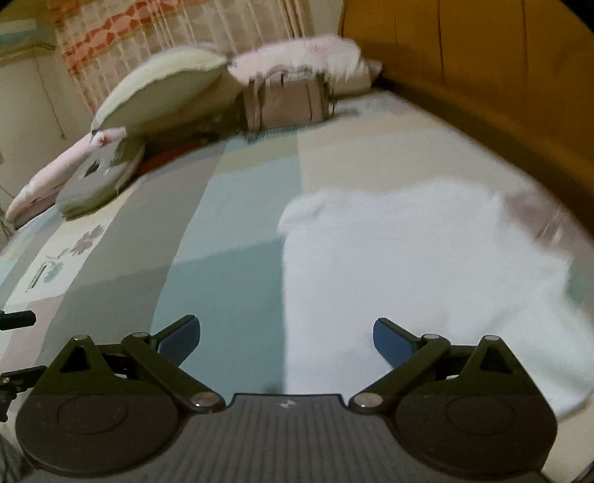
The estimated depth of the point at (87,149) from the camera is 2.3 feet.
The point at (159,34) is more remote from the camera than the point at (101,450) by 5.1 feet.
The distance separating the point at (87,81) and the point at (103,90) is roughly 0.8 feet.
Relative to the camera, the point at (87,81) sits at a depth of 5.6 feet.
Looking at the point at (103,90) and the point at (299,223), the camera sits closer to the point at (299,223).
